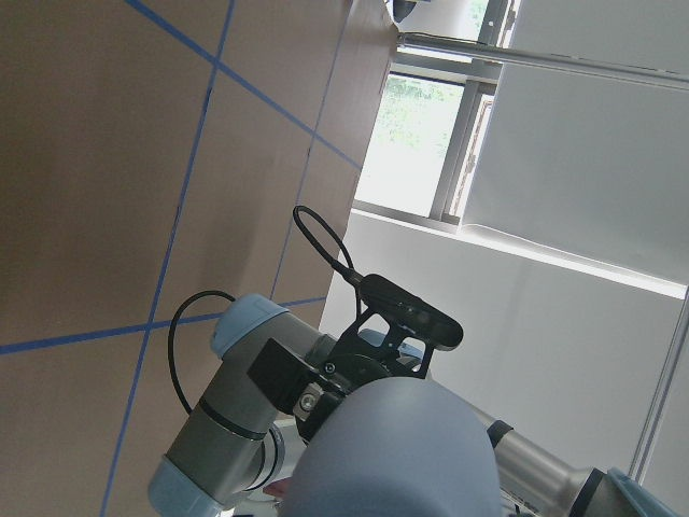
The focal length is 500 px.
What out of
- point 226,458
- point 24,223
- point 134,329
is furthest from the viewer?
point 134,329

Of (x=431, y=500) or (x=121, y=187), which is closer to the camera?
(x=431, y=500)

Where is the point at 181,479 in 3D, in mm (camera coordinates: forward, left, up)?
(454, 148, -200)

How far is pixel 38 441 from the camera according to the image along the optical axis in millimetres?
601

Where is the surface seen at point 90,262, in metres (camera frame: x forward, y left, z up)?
(0.603, 0.306, -0.002)

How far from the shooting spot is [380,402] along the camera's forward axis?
0.740 ft

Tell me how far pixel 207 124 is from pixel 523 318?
196.2 centimetres

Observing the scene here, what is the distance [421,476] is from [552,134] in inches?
95.88

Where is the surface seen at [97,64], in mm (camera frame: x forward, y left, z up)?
(534, 265, 211)

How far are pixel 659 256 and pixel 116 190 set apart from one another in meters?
2.30

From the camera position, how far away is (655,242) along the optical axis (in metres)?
2.20

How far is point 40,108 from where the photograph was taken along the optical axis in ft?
1.60

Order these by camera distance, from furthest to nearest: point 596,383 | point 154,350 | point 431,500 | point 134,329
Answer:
point 596,383, point 154,350, point 134,329, point 431,500

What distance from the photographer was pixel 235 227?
2.934 feet

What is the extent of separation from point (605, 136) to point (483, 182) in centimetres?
56.2

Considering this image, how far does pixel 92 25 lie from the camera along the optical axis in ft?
1.69

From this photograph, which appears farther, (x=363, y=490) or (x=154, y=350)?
(x=154, y=350)

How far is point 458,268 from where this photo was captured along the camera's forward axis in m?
2.44

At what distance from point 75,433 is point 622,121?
7.874 ft

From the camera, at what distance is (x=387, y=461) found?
0.609 ft

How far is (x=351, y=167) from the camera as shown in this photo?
1.37 metres

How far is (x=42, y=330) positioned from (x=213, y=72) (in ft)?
1.34
